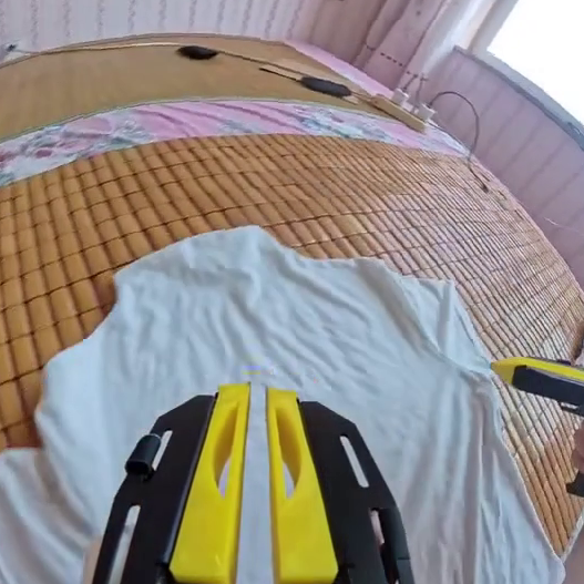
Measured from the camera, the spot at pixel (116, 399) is 19.9 centimeters away.
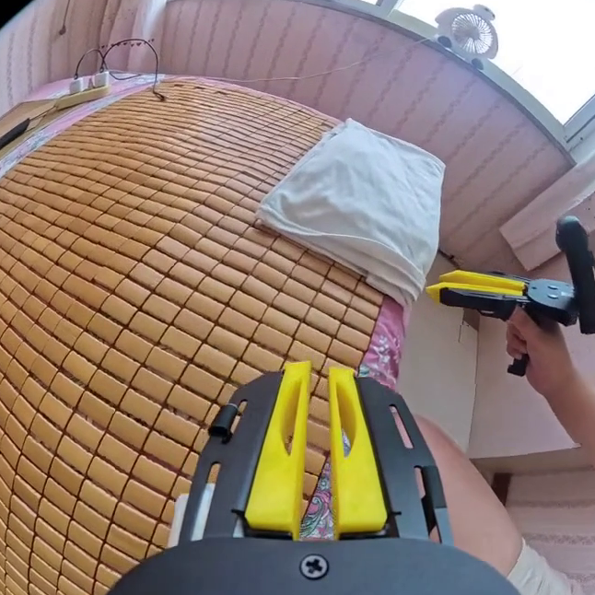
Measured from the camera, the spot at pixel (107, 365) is 19.2 centimeters away.
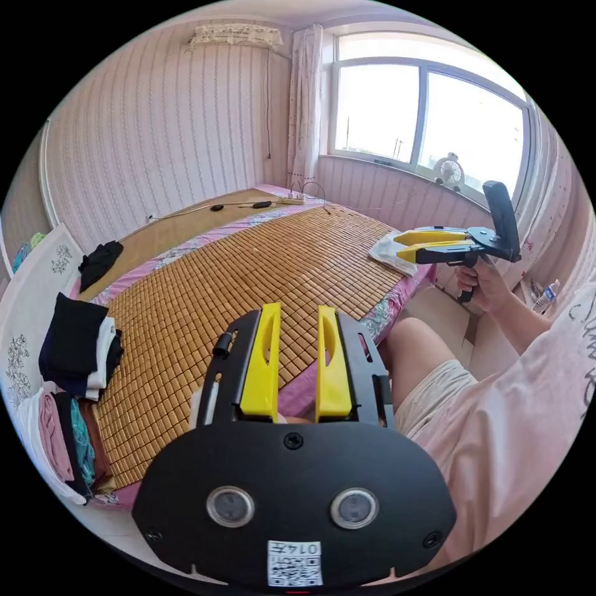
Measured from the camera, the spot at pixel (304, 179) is 172.1 centimeters away.
